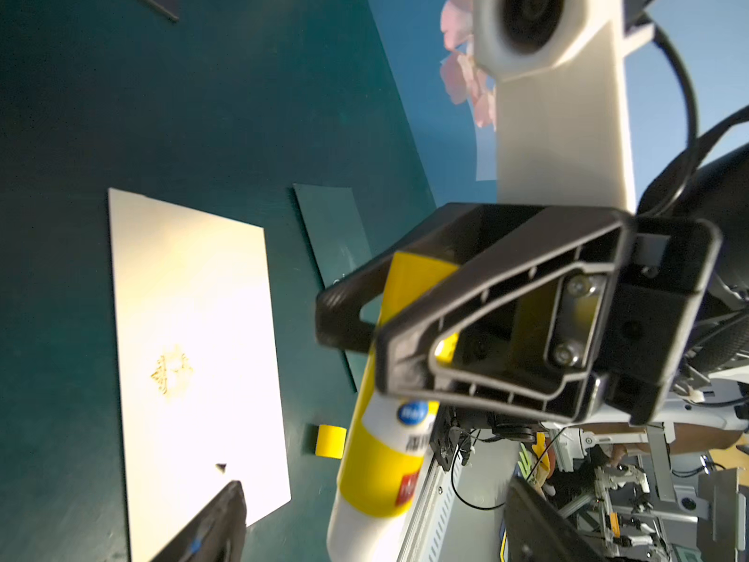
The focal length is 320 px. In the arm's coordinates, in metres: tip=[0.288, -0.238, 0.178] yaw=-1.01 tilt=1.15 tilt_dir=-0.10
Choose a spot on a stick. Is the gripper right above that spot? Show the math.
Stick: at (378, 466)
Going straight down, the gripper lands at: (370, 477)
Error right in the picture ≈ 0.002 m
Error up in the picture ≈ 0.003 m
Picture right, in the arm's axes = (cos(yaw), sin(yaw)) = (cos(-1.01), sin(-1.01)) = (0.532, -0.847)
Picture up, in the arm's axes = (-sin(yaw), cos(yaw)) = (0.847, 0.532)
Move = error right × picture right + error up × picture up = 0.002 × (0.532, -0.847) + 0.003 × (0.847, 0.532) = (0.004, 0.000) m
Goal = tip + move = (0.288, -0.238) + (0.004, 0.000) = (0.292, -0.238) m
Distance to move = √(0.004² + 0.000²) = 0.004 m
Lined up (within 0.02 m)? 0.004 < 0.02, so yes
